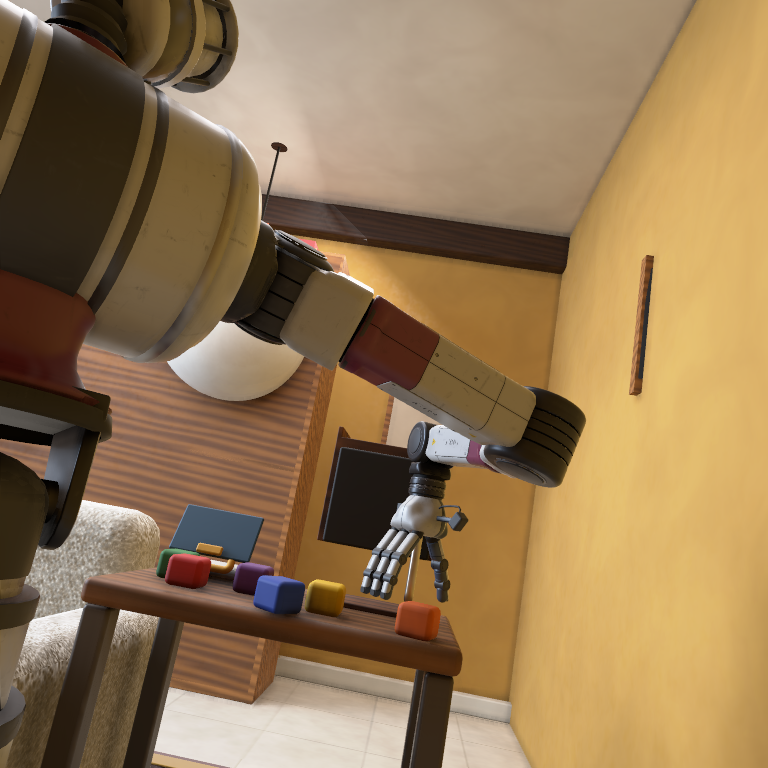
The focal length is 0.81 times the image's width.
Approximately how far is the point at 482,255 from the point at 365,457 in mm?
3184

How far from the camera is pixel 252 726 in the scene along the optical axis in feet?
8.981

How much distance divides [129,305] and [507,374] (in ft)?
12.179

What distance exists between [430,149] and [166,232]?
10.669 ft

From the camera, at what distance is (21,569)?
0.426 meters

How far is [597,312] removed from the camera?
3038mm

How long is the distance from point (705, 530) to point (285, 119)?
2.946 metres

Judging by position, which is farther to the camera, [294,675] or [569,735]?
[294,675]

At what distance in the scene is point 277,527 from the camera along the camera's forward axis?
3.211 m

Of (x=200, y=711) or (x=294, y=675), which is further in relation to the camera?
(x=294, y=675)

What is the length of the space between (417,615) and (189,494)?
254.4 centimetres

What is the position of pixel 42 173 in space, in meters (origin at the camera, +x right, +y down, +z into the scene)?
(-0.230, -0.142, 0.424)

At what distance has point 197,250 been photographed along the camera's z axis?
50.0 centimetres

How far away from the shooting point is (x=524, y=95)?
2.939 metres

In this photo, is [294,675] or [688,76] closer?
[688,76]

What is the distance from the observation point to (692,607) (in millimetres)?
1545

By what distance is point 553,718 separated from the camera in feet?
8.633

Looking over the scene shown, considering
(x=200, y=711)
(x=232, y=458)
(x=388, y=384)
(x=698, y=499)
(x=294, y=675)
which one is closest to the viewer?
(x=388, y=384)

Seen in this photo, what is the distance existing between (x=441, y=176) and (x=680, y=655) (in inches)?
114.32

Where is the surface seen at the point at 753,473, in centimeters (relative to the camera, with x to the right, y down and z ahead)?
(79.9, 19.4, 136.4)

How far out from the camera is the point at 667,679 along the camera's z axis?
5.308 ft

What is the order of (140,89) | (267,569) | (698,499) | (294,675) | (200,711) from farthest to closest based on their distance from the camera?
(294,675) → (200,711) → (698,499) → (267,569) → (140,89)

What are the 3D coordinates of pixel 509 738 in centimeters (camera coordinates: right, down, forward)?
(64.6, 182.5, 324.6)
